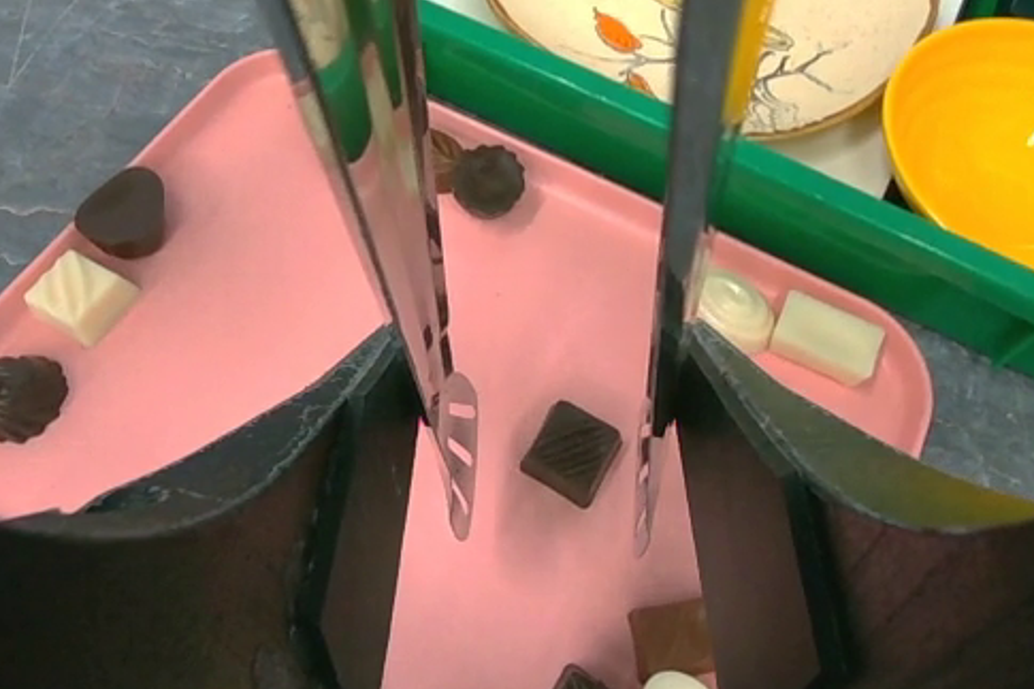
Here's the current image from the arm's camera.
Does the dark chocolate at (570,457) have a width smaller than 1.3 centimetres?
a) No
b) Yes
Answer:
a
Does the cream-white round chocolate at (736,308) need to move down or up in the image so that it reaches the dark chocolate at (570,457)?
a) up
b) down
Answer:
b
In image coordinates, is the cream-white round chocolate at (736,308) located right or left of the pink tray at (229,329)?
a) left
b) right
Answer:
b
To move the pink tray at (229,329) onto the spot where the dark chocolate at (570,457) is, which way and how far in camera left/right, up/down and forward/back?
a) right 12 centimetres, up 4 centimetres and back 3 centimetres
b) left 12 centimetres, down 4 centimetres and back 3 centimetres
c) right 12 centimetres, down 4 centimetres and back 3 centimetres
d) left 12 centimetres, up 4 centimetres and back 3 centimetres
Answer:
c
